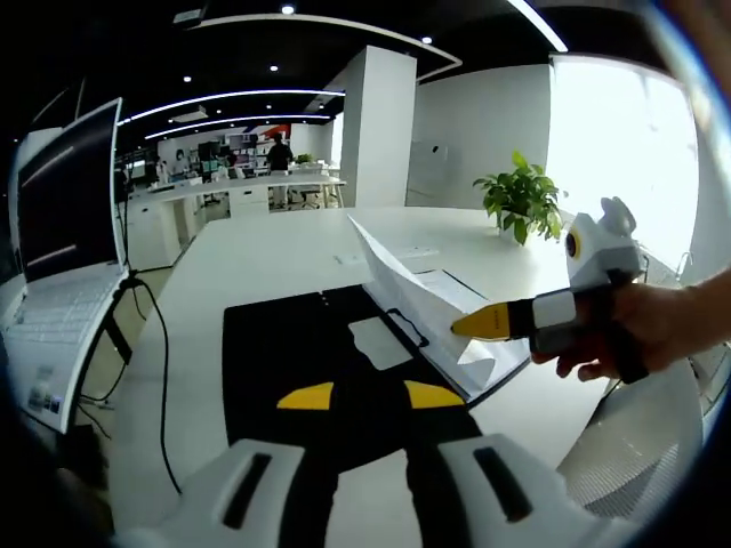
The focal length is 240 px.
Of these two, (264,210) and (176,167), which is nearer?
(264,210)

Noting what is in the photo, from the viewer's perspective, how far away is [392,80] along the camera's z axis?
228.7 cm

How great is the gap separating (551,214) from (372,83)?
2.625 metres

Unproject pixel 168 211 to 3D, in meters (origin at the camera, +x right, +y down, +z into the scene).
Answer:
(-2.089, -0.650, 1.801)

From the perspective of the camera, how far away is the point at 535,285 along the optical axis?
1.773 feet

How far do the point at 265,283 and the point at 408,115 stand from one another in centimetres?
307.4

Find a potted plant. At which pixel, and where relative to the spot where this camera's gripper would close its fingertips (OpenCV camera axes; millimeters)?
[520,206], offset (560, -312, 630)

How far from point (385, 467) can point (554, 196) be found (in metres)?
1.037

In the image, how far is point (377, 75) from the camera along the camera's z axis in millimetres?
2193

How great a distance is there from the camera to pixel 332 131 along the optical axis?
5844 mm

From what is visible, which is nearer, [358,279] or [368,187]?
[358,279]

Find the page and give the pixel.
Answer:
(400,287)

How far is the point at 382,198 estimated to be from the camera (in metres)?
3.053

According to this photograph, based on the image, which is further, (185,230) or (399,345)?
(185,230)

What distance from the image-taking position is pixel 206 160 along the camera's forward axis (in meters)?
4.172

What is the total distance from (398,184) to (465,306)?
115.32 inches

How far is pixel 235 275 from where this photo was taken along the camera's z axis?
19.29 inches

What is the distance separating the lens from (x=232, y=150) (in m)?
3.806

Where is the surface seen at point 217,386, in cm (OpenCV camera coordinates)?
(-19.2, 14.2, 23.7)
